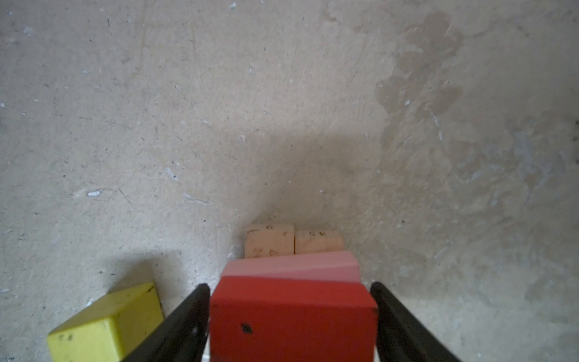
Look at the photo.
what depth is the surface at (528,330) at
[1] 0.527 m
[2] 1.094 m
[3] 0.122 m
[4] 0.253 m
[3]

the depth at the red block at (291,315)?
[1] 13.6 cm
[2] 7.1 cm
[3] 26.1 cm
[2]

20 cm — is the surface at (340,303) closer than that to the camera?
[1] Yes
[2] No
[1]

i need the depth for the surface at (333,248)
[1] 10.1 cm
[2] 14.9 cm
[1]

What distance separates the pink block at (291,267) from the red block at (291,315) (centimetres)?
2.0 cm.

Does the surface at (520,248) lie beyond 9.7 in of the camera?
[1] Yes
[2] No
[2]

